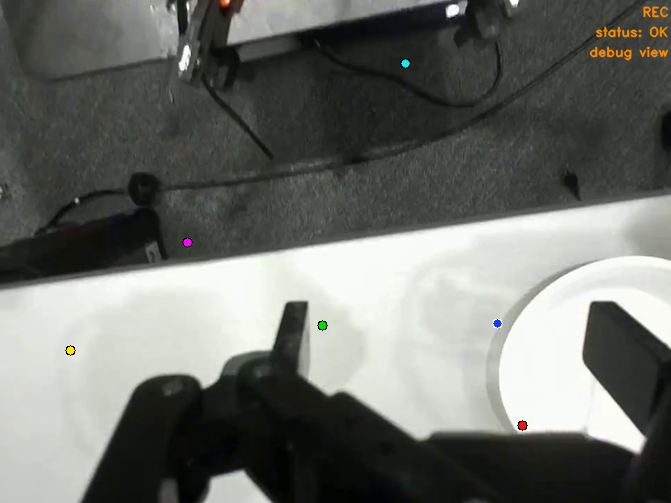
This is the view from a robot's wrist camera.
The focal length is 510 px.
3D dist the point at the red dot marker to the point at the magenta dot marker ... 0.900 metres
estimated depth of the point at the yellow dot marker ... 0.538 metres
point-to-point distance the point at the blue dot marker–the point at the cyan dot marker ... 0.735 metres
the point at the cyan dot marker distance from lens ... 1.070 metres
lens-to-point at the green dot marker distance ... 0.513 metres
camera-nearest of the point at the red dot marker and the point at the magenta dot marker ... The point at the red dot marker
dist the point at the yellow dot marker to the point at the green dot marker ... 0.264 metres
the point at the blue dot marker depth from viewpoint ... 0.501 metres
